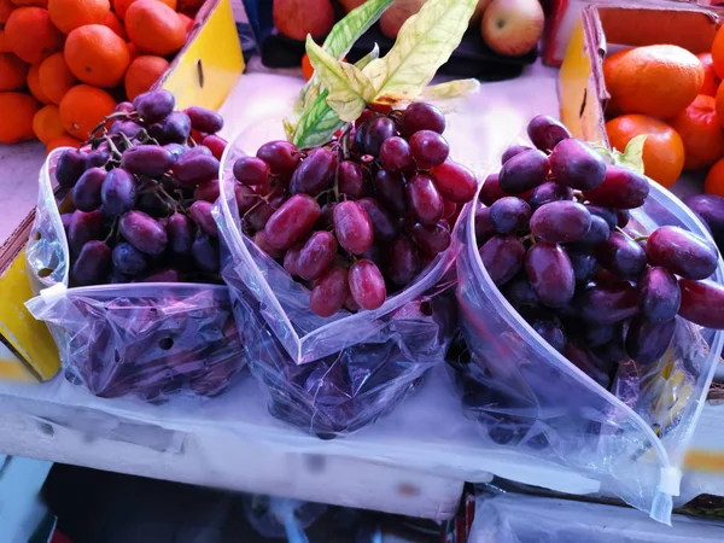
How far would I have to move to get from the orange fruit near x=654, y=80 to the clear plastic bag near x=334, y=345 in a straight line? -> Around 0.311m.
Along the viewing direction, how far away is the spot at pixel x=115, y=186? -> Around 0.378m.
Which of these is closer to the viewer: the orange fruit near x=654, y=80 or the bunch of purple grapes near x=356, y=205? -> The bunch of purple grapes.
What's the camera depth reading for the purple grape near x=682, y=252? -> Around 0.335m.
How far off is the clear plastic bag near x=334, y=345 from whoever took this picture? -> Around 0.365m.
Which is the more faraway one, the leaf with yellow edge near x=340, y=82 or the spot at pixel x=158, y=386? -> The spot at pixel x=158, y=386.
How far away from the viewer does the spot at pixel x=554, y=321 sit? -> Around 0.353m.
